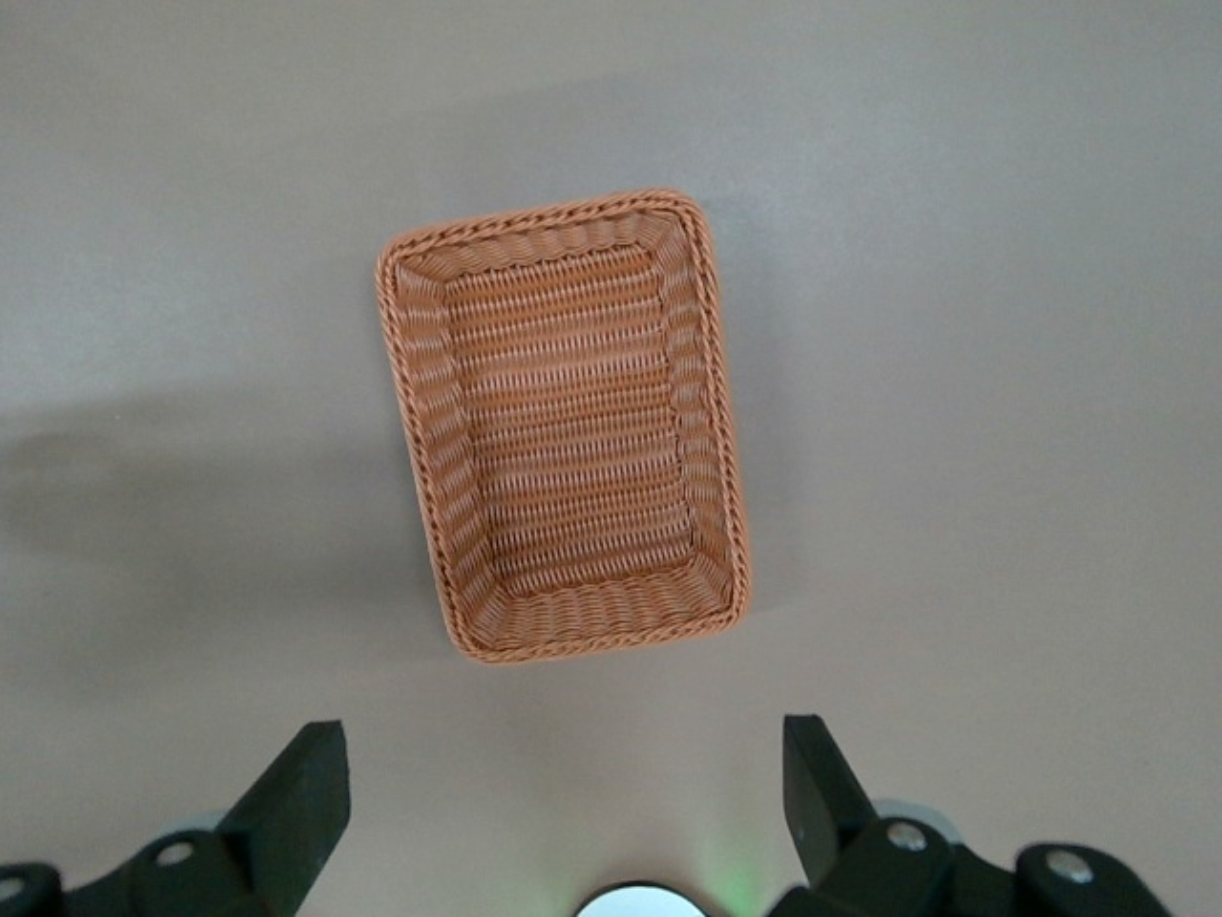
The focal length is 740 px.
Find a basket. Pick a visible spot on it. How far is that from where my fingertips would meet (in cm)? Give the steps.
Where the fingertips would meet: pixel (567, 730), depth ~ 16.4 cm
Basket: pixel (554, 333), depth ~ 59.3 cm
Forward = object depth - fingertip depth = 59.3 - 16.4 = 42.9 cm
Right of the fingertips ~ -3.8 cm
Down from the fingertips ~ -16.2 cm
Straight-line distance = sqrt(forward**2 + right**2 + down**2) = sqrt(42.9**2 + (-3.8)**2 + (-16.2)**2) = 46.0 cm
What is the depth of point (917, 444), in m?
0.610
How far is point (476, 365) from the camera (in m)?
0.599
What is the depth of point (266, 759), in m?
0.675
